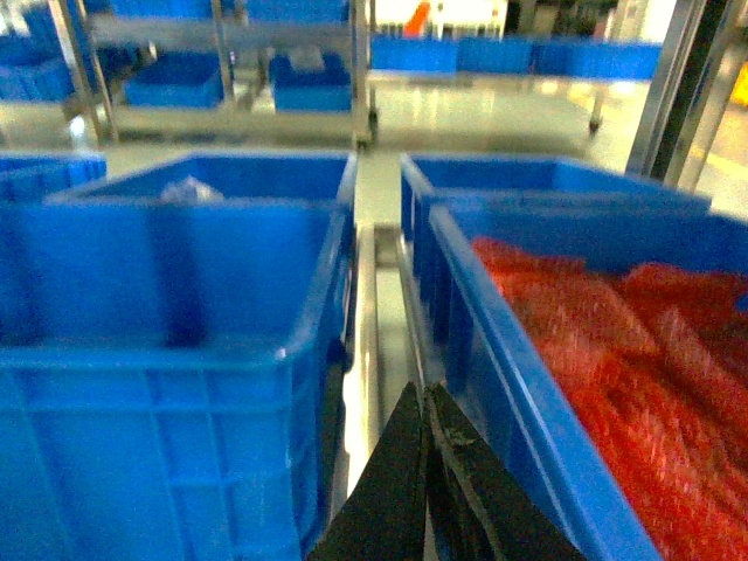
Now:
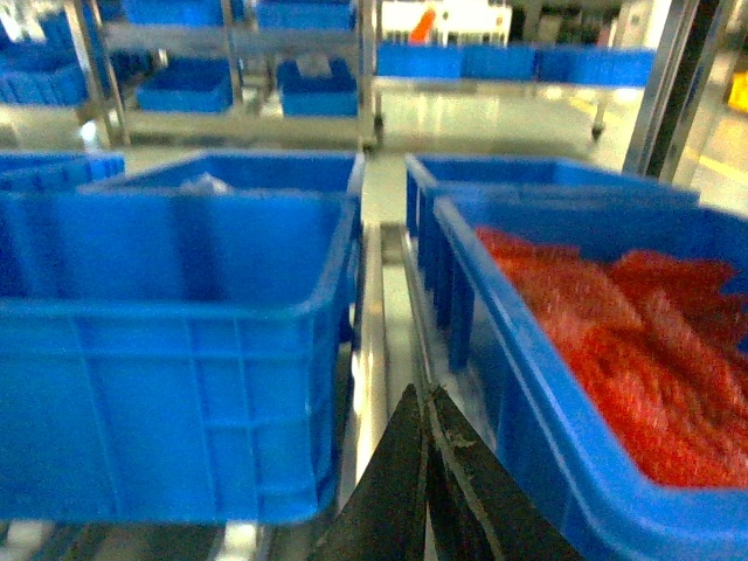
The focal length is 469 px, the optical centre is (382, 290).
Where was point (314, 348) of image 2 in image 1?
[294, 399]
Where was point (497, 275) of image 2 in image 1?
[501, 307]
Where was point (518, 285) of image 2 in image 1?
[520, 304]
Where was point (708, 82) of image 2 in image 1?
[717, 77]
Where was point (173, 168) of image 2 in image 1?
[155, 172]
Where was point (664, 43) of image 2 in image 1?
[671, 37]
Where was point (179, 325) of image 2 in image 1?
[136, 377]
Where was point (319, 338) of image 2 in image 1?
[300, 385]
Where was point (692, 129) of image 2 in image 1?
[699, 125]
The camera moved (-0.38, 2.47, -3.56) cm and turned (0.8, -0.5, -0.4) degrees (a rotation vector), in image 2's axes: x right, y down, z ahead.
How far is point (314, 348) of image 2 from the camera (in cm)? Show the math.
Match in image 1: (294, 399)
Lens distortion: small
With the camera's turn undone = (294, 399) rotated by (-0.8, 0.5, 0.4) degrees = (297, 405)
Shift in y = 405 - 348 = 57 px
Pixels from centre = 405 - 290 = 115 px
Depth = (focal length * move down - pixels from centre * move ahead) / shift = (469 * 2.47 - 115 * (-3.56)) / 57 = (1158.43 - (-409.4)) / 57 = 1567.83 / 57 = 27.5 cm
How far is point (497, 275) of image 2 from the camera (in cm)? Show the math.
Match in image 1: (501, 307)
Lens distortion: small
With the camera's turn undone = (501, 307) rotated by (-0.8, 0.5, 0.4) degrees = (505, 314)
Shift in y = 314 - 275 = 39 px
Pixels from centre = 314 - 290 = 24 px
Depth = (focal length * move down - pixels from centre * move ahead) / shift = (469 * 2.47 - 24 * (-3.56)) / 39 = (1158.43 - (-85.44)) / 39 = 1243.87 / 39 = 31.9 cm
